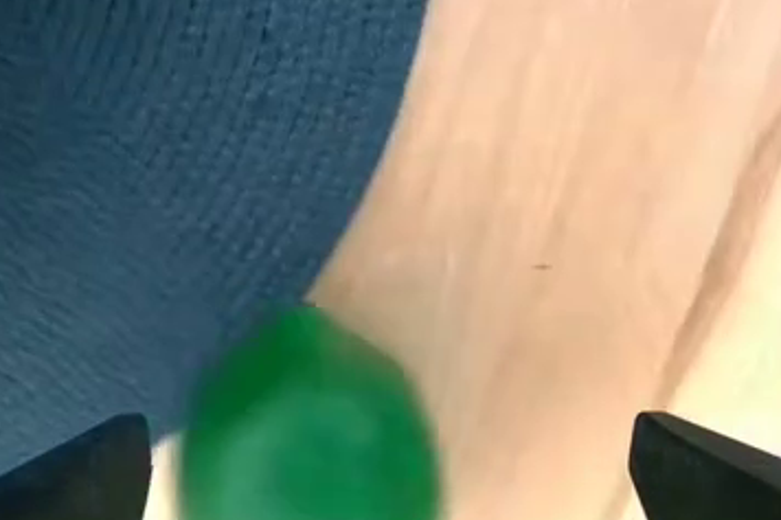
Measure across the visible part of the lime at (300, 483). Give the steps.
Actual size ≈ 6.1 cm
Opposite edges: (176, 483), (439, 483)
Size in pixels = 439 - 176 = 263 px
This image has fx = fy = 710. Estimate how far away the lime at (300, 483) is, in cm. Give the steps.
Depth = focal length × actual size / size in pixels = 710 × 6.1 / 263 = 16.5 cm
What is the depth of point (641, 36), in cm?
18.8
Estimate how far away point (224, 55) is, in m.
0.187
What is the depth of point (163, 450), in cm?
20.6
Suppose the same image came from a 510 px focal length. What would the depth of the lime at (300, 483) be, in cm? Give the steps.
Depth = focal length × actual size / size in pixels = 510 × 6.1 / 263 = 11.8 cm
